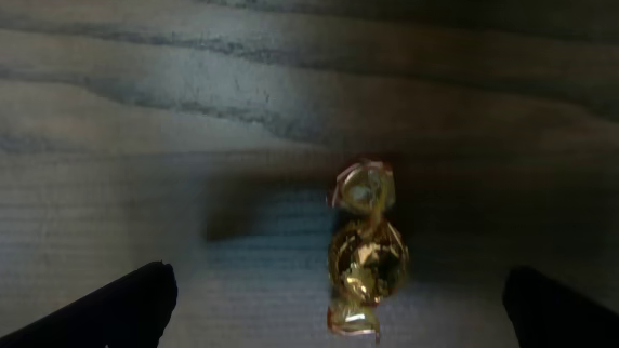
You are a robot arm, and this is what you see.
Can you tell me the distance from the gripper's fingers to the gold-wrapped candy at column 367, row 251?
0.9 centimetres
